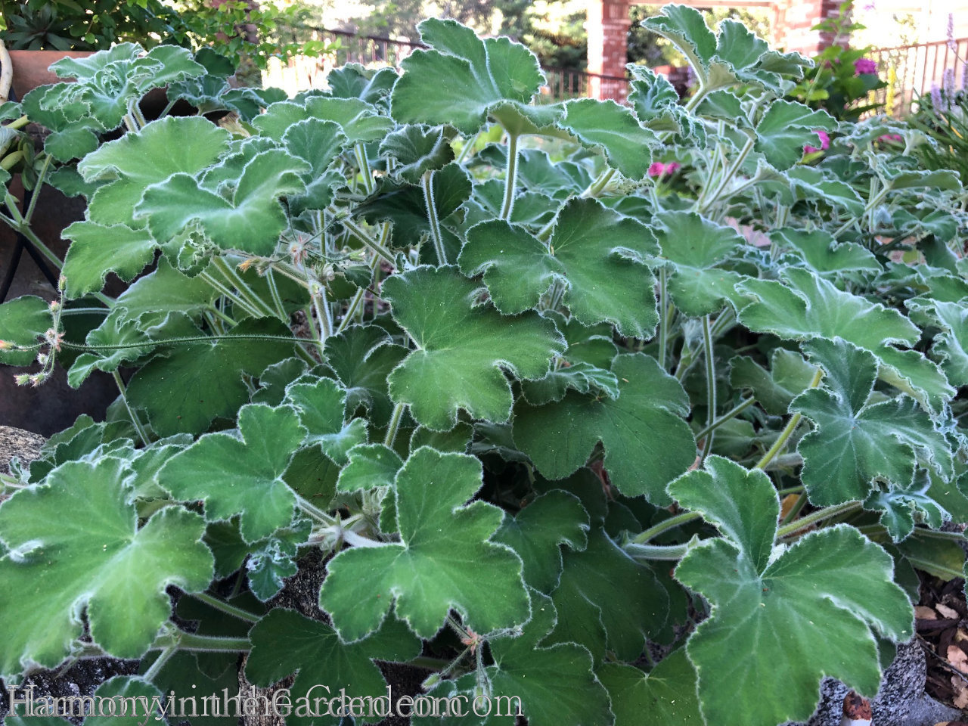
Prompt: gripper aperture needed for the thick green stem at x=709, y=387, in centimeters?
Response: I'd say 0.6 centimetres.

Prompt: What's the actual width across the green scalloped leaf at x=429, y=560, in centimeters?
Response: roughly 7.7 centimetres

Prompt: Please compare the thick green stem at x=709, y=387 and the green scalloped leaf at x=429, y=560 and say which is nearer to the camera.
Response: That would be the green scalloped leaf.

